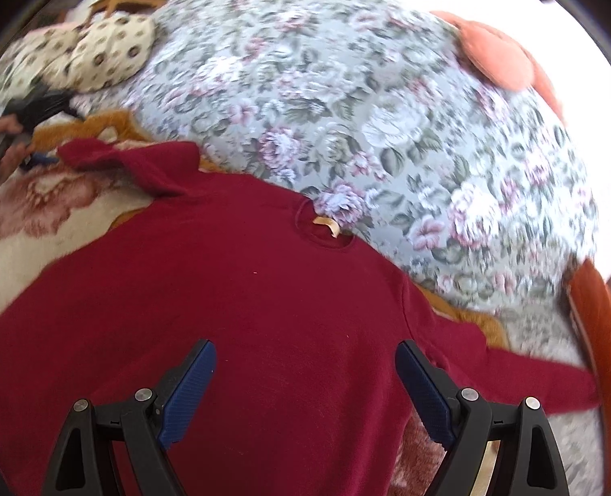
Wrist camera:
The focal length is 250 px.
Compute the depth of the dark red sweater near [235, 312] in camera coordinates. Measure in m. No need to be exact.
0.20 metres.

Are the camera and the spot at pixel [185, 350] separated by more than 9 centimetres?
Yes.

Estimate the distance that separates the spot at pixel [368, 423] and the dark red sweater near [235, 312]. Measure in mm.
Roughly 145 millimetres in a straight line.

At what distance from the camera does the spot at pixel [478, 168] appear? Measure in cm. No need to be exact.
It's about 37 centimetres away.

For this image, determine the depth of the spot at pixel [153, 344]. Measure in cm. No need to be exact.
Somewhere near 15 centimetres.

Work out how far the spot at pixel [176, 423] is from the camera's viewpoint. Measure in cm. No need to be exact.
The spot at pixel [176, 423] sits about 6 centimetres away.

